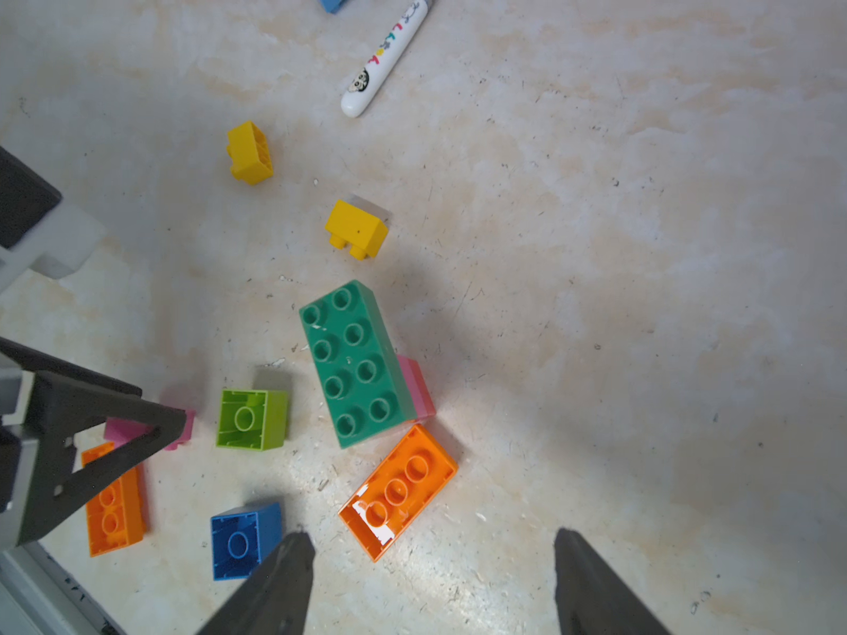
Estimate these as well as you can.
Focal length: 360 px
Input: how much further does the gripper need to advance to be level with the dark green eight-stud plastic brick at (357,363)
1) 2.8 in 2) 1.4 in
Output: 1
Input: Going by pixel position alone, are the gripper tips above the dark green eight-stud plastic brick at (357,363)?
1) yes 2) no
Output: 2
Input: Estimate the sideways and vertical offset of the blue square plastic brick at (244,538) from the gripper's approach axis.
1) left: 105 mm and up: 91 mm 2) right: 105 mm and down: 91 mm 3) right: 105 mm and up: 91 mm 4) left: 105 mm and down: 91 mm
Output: 4
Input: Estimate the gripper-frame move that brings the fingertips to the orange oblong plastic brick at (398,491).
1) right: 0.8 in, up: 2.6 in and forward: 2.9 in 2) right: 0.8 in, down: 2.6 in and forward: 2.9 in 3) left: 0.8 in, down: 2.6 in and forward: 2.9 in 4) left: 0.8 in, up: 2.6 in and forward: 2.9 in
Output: 3
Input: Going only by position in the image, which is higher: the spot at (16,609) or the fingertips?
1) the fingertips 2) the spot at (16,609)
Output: 1
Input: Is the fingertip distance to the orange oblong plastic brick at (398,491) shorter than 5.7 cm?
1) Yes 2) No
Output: 2
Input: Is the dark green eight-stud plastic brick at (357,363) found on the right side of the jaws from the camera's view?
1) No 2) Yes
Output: 1
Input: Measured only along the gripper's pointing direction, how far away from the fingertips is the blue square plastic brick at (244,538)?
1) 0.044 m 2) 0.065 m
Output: 2
